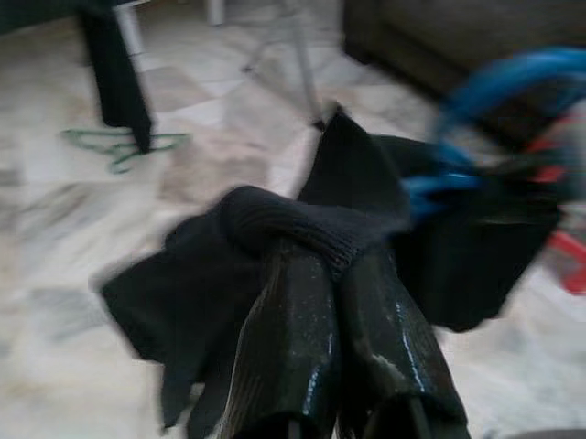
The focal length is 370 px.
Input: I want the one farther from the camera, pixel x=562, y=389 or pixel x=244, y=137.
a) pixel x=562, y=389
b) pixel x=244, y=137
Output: b
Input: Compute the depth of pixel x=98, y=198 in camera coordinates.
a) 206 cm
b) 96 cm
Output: b
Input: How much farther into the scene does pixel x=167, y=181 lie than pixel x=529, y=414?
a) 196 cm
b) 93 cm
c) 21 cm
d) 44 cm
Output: c
